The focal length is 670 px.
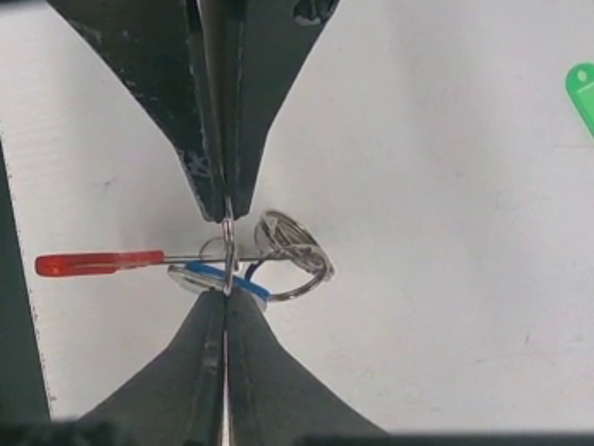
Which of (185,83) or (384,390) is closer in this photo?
(185,83)

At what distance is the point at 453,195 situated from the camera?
0.333 meters

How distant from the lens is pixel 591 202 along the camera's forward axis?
0.347 meters

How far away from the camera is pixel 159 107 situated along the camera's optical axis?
0.408 feet

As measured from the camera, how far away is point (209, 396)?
0.292 ft

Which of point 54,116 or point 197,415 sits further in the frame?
point 54,116

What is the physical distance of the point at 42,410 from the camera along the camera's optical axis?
28.7cm

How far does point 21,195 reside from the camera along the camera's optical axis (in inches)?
11.55

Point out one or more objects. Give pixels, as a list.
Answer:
- blue key tag (255, 288)

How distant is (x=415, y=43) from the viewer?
13.29 inches

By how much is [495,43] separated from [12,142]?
239 millimetres

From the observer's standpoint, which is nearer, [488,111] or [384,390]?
[384,390]

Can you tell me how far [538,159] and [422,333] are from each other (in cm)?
10.4

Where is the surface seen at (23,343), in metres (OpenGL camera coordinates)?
(-0.122, -0.054, -0.288)

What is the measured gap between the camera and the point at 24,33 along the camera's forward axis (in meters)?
0.301

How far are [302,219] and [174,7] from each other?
0.219 m

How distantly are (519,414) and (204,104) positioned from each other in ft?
0.854

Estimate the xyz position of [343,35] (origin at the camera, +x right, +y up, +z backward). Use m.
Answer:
(0.022, 0.091, -0.331)
